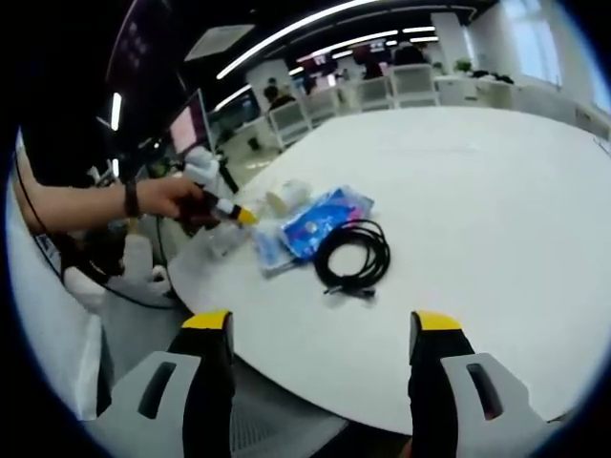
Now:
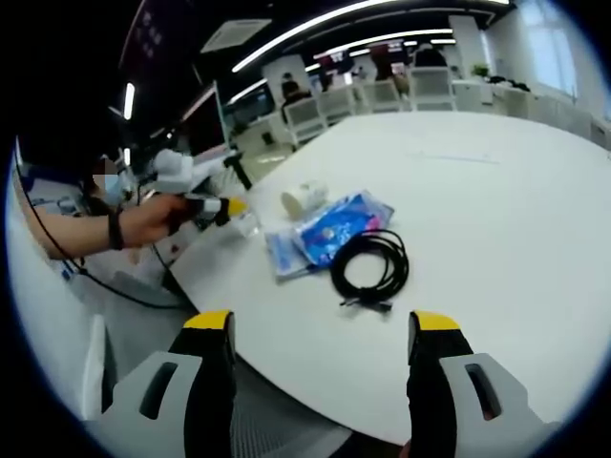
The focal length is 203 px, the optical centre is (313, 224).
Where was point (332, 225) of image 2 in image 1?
[315, 219]
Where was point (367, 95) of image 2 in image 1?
[351, 96]
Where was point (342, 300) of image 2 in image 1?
[325, 288]
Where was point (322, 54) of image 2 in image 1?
[305, 58]
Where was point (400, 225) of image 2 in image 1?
[380, 215]
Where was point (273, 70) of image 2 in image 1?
[257, 75]
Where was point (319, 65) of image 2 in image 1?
[302, 68]
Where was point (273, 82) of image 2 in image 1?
[257, 87]
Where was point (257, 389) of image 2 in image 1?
[249, 382]
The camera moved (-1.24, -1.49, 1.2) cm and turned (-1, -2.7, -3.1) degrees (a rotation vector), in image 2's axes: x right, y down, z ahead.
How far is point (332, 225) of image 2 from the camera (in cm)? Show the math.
Match in image 1: (315, 219)
Lens distortion: small
Corrected for the turn = (315, 219) rotated by (1, 2.7, 3.1) degrees = (325, 216)
Shift in y = 216 − 225 = -9 px, too small to triangulate
Depth ≈ 32.7 cm
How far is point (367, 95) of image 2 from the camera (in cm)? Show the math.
Match in image 1: (351, 96)
Lens distortion: too large to triangulate
Depth ≈ 212.1 cm
